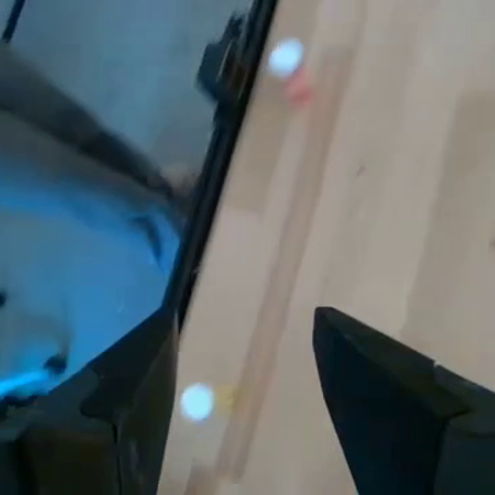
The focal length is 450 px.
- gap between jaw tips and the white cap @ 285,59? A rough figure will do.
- 33 cm
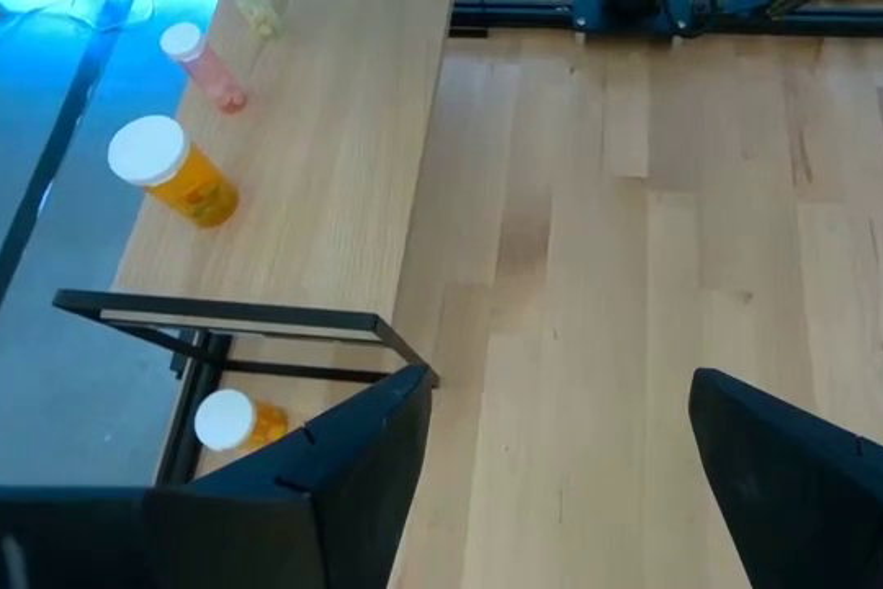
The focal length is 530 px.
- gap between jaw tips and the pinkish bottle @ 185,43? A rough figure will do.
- 38 cm
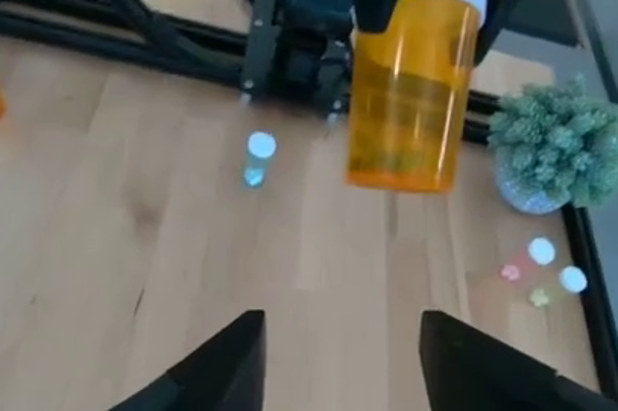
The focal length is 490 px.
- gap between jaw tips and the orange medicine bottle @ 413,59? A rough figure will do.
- 11 cm
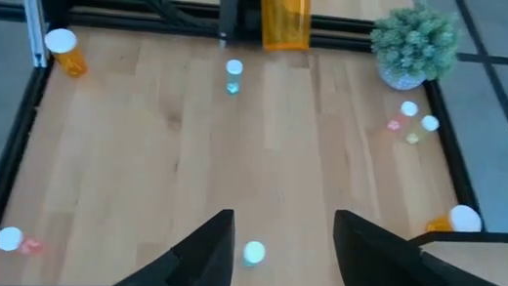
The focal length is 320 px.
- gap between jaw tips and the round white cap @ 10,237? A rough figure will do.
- 41 cm
